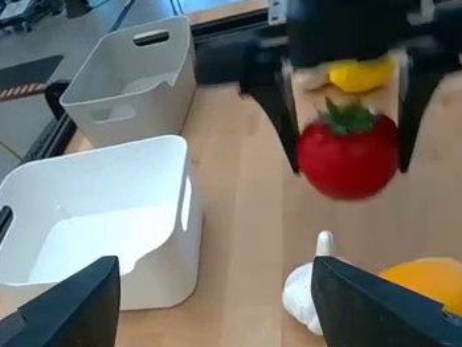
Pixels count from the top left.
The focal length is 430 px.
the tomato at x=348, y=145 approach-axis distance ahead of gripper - 18cm
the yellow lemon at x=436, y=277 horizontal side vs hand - Right
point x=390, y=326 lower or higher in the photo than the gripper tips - Lower
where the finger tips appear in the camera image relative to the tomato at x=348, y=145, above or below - Below
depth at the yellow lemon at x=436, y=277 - 26cm
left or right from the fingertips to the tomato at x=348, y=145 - Right
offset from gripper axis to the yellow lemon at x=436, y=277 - 15cm right, 7cm down
